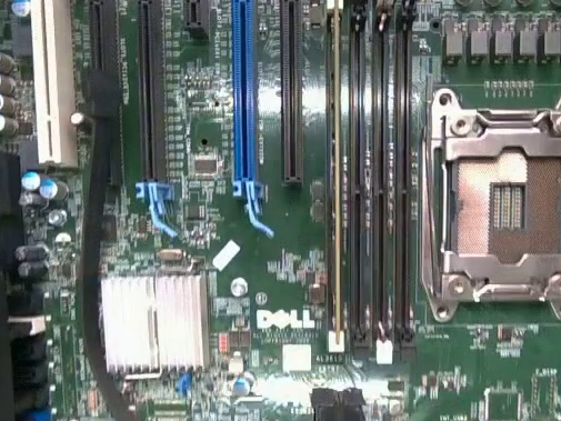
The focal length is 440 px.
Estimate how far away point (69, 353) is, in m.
0.20
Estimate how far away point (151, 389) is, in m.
0.20
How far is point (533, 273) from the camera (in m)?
0.19
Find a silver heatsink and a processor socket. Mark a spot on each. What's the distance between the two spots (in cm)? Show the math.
Silver heatsink: at (156, 327), depth ≈ 19.5 cm
Processor socket: at (509, 183), depth ≈ 19.2 cm
Offset in the image plane ≈ 16.9 cm
Depth offset = 19.5 − 19.2 = 0.3 cm
Distance = √(offset in the image plane² + depth offset²) = √(16.9² + 0.3²) = 16.9 cm
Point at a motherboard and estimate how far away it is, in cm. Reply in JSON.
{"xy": [361, 199], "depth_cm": 19.3}
